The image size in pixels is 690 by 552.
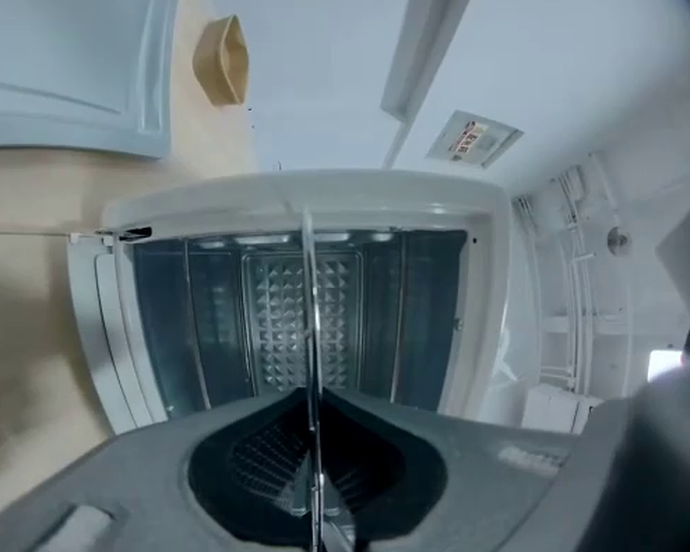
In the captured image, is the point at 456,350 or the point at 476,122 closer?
the point at 456,350

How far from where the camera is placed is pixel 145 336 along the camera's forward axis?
10.4 centimetres

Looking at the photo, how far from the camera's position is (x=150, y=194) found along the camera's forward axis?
0.083m

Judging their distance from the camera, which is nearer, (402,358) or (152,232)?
(152,232)

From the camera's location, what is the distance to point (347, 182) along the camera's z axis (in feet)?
0.321

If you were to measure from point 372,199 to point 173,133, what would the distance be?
9.80 inches

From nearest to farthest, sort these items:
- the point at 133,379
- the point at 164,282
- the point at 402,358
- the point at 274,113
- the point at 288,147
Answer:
the point at 133,379
the point at 164,282
the point at 402,358
the point at 274,113
the point at 288,147

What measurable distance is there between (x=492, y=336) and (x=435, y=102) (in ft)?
4.181

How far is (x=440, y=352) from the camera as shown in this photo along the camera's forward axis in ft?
0.456

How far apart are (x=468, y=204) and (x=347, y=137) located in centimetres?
140.2

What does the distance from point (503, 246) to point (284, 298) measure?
0.302 meters

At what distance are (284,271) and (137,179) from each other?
23.7 centimetres

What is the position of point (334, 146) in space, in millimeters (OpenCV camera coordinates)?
(-49, -863, 1286)

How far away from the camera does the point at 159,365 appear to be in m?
0.114

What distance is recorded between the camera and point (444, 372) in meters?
0.134

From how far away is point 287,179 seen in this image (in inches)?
4.27

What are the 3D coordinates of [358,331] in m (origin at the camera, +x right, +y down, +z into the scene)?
(0.024, 0.096, 0.359)

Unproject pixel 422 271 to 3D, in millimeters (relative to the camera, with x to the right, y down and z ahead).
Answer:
(58, -3, 156)

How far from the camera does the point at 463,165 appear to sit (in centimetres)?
145.8

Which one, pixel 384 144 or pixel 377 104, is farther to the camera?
pixel 384 144

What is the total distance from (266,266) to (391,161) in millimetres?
1425

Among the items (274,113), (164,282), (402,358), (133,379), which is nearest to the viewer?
(133,379)

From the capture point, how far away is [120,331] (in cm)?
8.5
